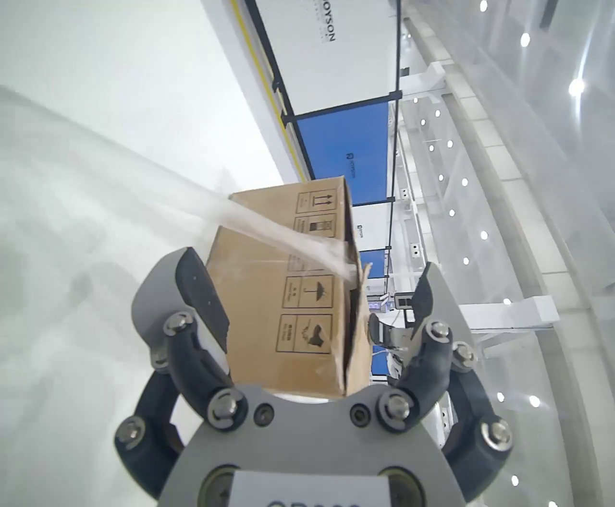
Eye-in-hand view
Q: The point at (543, 221) further away than the box at pixel (269, 307)? Return a boolean.
A: true
Q: is the point at (558, 223) more distant from the lens than the point at (477, 403)
Return a boolean.
A: true
Q: In the actual world, the box at pixel (269, 307) is how far from the point at (370, 237)? (Unit: mm)
A: 4150 millimetres
